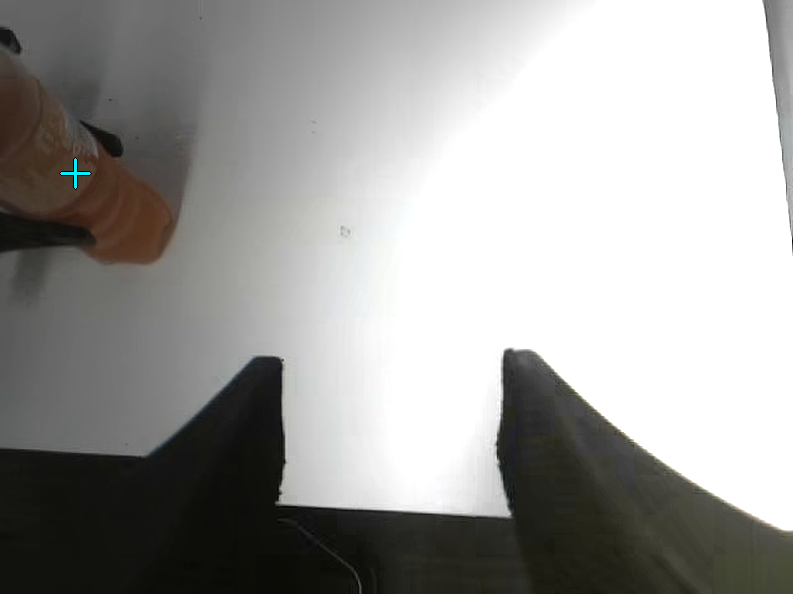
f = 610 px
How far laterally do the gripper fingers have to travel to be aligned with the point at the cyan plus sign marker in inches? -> left 6.2
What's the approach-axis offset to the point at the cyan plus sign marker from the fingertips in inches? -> 8.3
